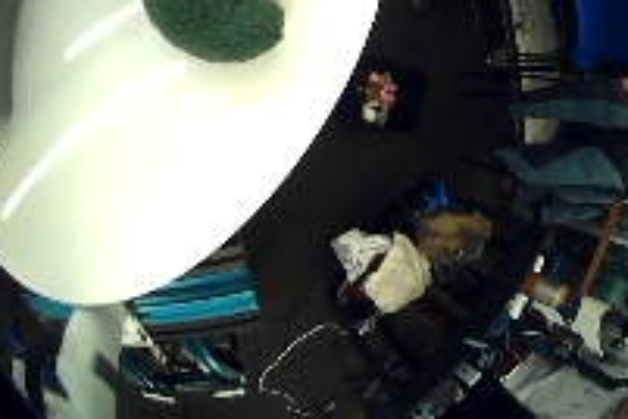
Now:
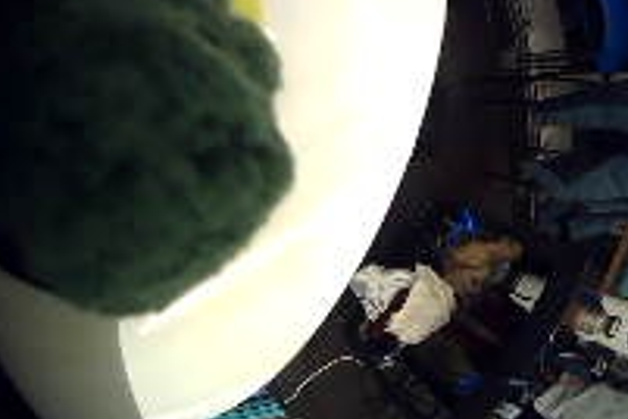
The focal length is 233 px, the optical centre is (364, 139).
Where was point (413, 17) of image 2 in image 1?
[354, 7]
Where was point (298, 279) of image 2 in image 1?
[283, 128]
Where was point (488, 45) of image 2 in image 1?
[479, 43]
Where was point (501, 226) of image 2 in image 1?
[474, 204]
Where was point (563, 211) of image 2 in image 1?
[537, 198]
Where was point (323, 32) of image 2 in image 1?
[306, 13]
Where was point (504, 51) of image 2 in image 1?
[497, 50]
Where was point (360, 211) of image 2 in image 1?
[318, 98]
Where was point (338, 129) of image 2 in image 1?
[310, 56]
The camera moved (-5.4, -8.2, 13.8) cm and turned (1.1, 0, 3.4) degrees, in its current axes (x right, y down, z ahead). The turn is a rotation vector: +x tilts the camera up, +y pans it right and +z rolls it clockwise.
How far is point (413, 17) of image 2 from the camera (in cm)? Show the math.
In image 1: (354, 7)
Lens distortion: too large to triangulate
Estimated depth ~ 14.0 cm
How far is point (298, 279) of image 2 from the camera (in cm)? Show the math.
In image 1: (283, 128)
Lens distortion: too large to triangulate
Estimated depth ~ 11.8 cm
